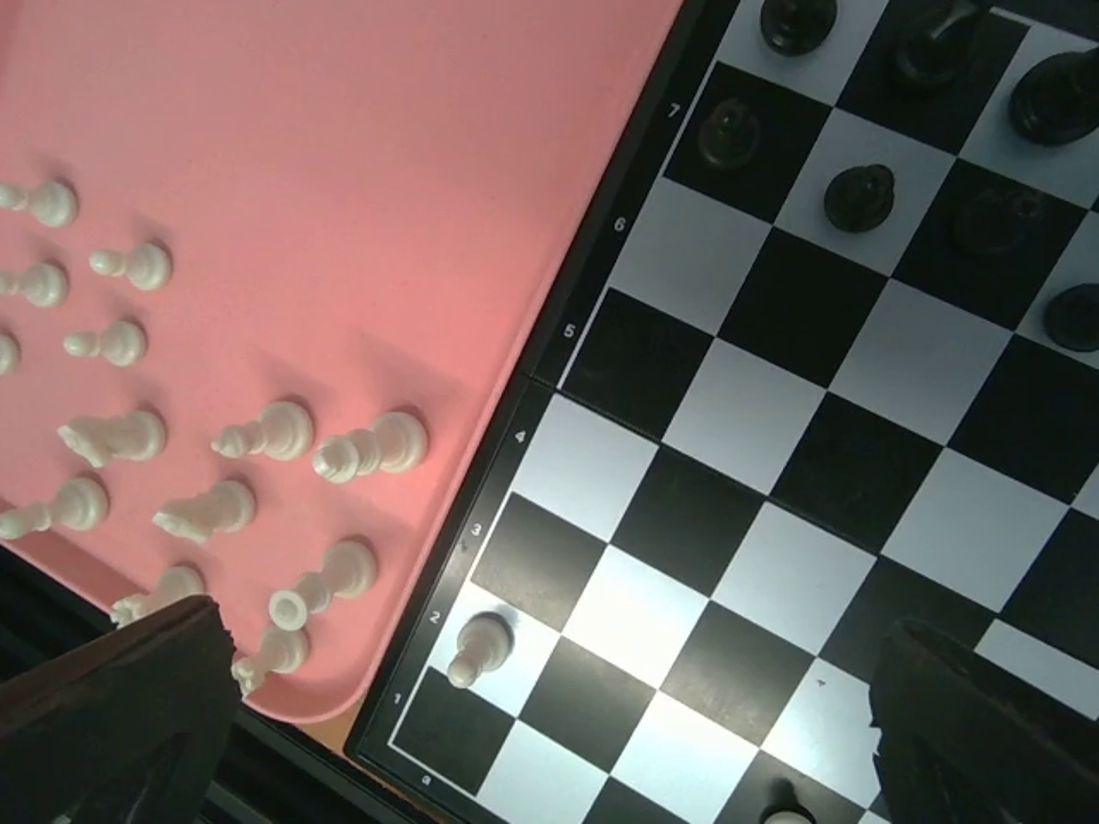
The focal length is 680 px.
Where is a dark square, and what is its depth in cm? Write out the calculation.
Location: (792, 119)
Edge pixels: (720, 199), (773, 84)
Apparent size = sqrt((773 - 720)**2 + (199 - 84)**2) = 127 px
Actual size ~ 3.1 cm
Depth = focal length * actual size / apparent size = 680 * 3.1 / 127 = 16.6 cm
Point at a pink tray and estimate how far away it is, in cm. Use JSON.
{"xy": [364, 175], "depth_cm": 21.0}
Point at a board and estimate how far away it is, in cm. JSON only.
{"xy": [792, 436], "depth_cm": 17.6}
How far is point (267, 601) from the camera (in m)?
0.235
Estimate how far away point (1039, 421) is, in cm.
16.2
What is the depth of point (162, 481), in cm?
24.0
